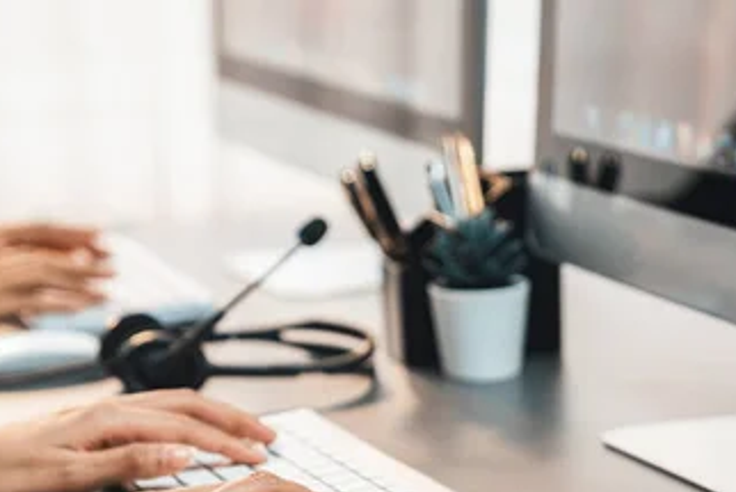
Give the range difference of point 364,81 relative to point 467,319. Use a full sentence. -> The distance from the camera to point 364,81 exceeds that to point 467,319 by 0.24 m.
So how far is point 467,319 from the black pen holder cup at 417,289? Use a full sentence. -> The real-world distance between point 467,319 and the black pen holder cup at 417,289 is approximately 0.05 m.
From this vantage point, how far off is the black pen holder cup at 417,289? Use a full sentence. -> The camera's distance to the black pen holder cup at 417,289 comes out to 1.43 m.
